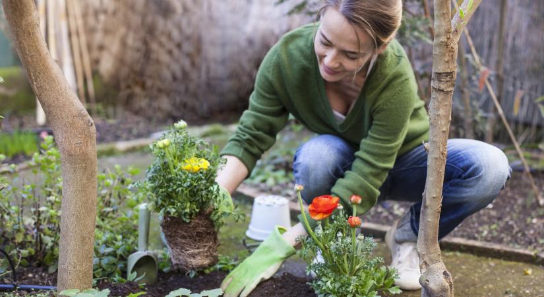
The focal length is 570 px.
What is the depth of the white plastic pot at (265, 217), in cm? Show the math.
Endpoints: (263, 194), (262, 240)
Physical span: about 20.0 cm
Span in pixels = sqrt((263 - 262)^2 + (240 - 194)^2) = 46 px
Depth = focal length * physical span / span in pixels = 570 * 20.0 / 46 = 247.8 cm
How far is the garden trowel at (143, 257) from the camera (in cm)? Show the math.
Endpoints: (142, 203), (142, 284)
Physical span: about 27.3 cm
Span in pixels = 284 - 203 = 81 px
Depth = focal length * physical span / span in pixels = 570 * 27.3 / 81 = 192.1 cm
